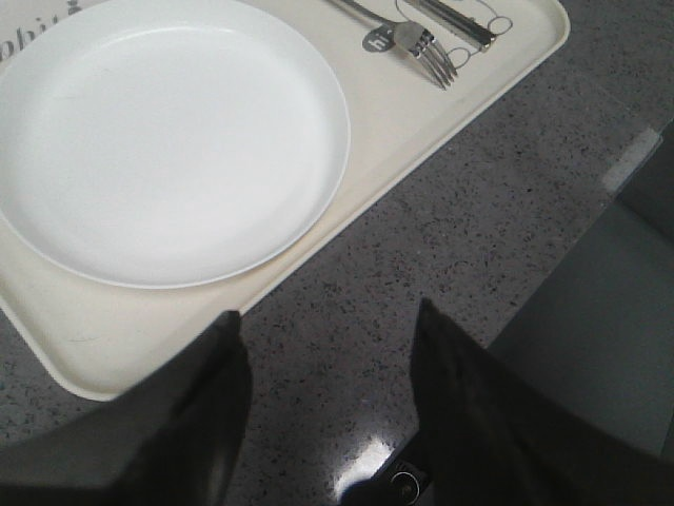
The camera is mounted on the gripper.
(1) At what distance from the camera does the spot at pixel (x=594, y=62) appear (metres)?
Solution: 0.352
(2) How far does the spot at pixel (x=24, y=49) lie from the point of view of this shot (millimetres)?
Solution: 278
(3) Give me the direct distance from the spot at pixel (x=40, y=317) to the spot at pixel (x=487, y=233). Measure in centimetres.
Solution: 22.8
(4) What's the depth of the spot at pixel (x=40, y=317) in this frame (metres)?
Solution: 0.238
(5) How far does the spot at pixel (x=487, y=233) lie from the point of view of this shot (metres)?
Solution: 0.288
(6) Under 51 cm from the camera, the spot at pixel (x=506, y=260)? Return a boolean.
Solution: true
